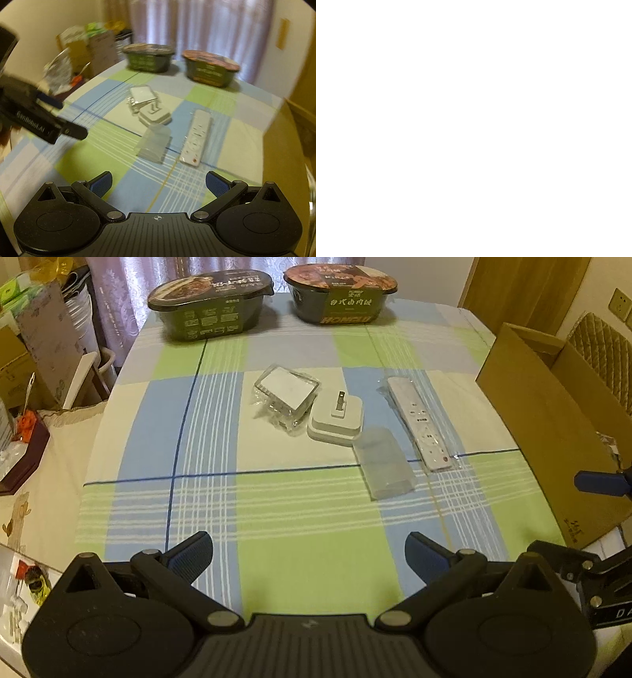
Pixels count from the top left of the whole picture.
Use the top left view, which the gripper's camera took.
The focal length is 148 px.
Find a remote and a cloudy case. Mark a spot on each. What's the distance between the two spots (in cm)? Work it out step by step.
Remote: at (195, 136), depth ≈ 30.1 cm
Cloudy case: at (153, 144), depth ≈ 29.0 cm
Difference across the image ≈ 9.0 cm
Depth difference = 30.1 - 29.0 = 1.1 cm
Distance = sqrt(difference across the image^2 + depth difference^2) = sqrt(9.0^2 + 1.1^2) = 9.1 cm
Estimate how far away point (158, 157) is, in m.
0.276
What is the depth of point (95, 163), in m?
0.268
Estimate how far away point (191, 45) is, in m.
1.179
